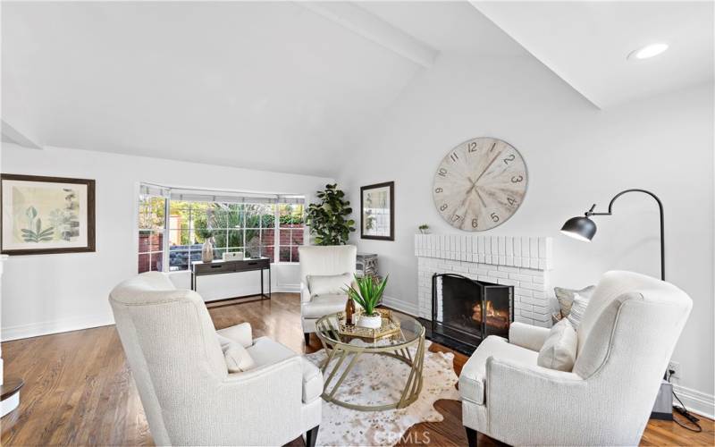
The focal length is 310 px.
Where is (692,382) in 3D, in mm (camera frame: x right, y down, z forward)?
(2321, 1100, 2127)

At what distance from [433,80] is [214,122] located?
2.82m

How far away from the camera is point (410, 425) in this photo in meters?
1.89

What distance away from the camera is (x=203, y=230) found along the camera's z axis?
5047 mm

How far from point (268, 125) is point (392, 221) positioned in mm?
2185

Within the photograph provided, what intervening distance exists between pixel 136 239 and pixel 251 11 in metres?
3.11

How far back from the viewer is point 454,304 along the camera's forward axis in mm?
3590

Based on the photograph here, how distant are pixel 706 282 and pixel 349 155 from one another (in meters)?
4.33

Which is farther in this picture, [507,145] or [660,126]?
[507,145]

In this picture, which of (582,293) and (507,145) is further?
(507,145)

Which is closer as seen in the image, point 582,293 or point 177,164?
point 582,293

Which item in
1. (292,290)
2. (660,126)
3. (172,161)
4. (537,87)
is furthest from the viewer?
(292,290)

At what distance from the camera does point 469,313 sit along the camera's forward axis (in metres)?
3.41

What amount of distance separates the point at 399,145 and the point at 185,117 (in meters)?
2.76

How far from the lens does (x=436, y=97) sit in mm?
3857

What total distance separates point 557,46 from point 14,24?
12.8ft

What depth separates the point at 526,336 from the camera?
2.11 metres

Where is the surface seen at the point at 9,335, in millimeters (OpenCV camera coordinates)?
(-3704, 1194, 3264)

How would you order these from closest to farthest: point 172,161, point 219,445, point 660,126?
1. point 219,445
2. point 660,126
3. point 172,161

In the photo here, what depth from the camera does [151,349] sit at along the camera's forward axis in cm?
119

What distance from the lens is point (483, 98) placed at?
3.38 m

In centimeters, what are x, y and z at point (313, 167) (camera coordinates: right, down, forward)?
(-77, -97, 532)

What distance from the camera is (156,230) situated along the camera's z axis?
457cm
